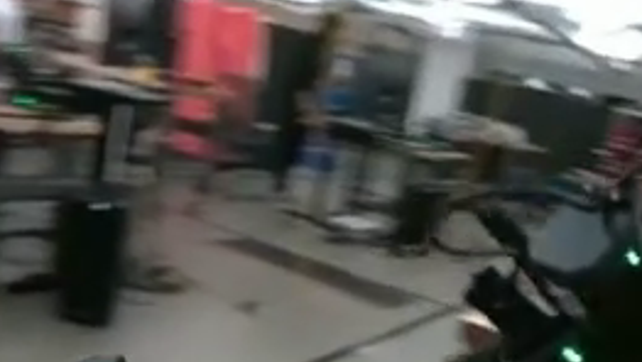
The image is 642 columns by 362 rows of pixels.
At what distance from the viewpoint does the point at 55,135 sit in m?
3.761

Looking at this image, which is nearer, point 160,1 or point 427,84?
point 160,1

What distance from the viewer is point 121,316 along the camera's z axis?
3744 millimetres

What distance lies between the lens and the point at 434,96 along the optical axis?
5.390 metres

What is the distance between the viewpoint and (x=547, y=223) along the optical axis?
1.622 feet

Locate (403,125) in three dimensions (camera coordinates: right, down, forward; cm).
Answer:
(56.5, -36.9, 546.5)

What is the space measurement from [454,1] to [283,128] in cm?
146.2

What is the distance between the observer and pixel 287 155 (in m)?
5.746

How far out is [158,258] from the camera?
15.187 feet

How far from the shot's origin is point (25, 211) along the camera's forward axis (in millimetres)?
4113

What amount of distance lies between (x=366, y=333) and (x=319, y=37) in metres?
2.312

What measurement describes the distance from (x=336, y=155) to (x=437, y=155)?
28.48 inches

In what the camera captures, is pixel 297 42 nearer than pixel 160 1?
No

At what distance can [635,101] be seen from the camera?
5005 millimetres

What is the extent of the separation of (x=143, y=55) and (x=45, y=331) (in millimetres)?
1963

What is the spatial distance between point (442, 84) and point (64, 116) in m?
2.534

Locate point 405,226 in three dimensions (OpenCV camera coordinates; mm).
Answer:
(606, 328, 5646)

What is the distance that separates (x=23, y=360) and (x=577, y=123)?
11.929 ft

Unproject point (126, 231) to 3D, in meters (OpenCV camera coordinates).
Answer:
(-0.865, 0.228, 3.576)

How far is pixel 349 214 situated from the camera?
576.5 cm
